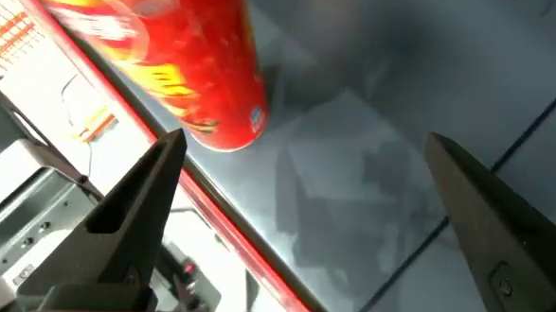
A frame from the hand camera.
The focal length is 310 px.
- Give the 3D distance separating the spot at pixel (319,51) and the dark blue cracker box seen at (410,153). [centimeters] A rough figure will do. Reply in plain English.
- I can't answer that: there isn't a dark blue cracker box in the photo.
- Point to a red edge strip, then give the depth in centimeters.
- (220,216), 25 cm
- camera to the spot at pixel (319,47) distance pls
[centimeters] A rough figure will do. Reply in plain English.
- In this image, the depth of the spot at pixel (319,47) is roughly 29 cm.
